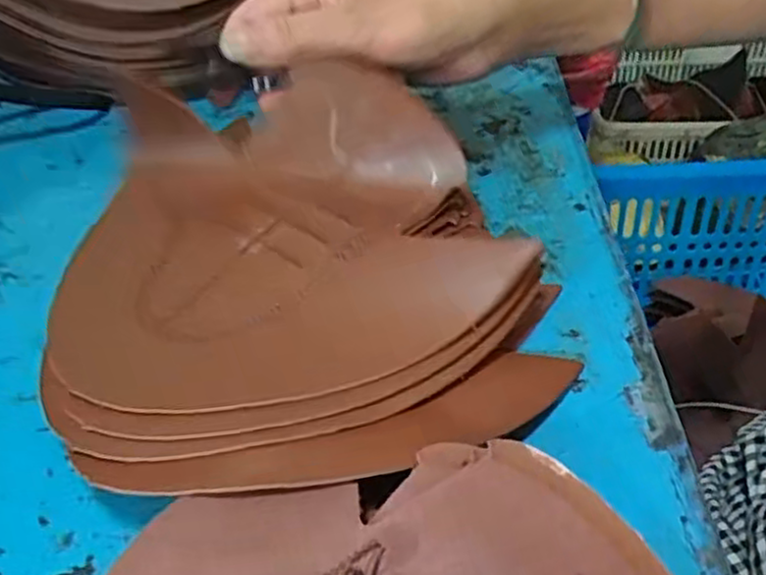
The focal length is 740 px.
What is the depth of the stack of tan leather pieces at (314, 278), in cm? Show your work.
Opposite edges: (41, 366), (583, 366)
Real size: about 20.7 cm
Apparent size = 583 - 41 = 542 px
Distance from the camera = focal length * real size / apparent size = 740 * 20.7 / 542 = 28.3 cm
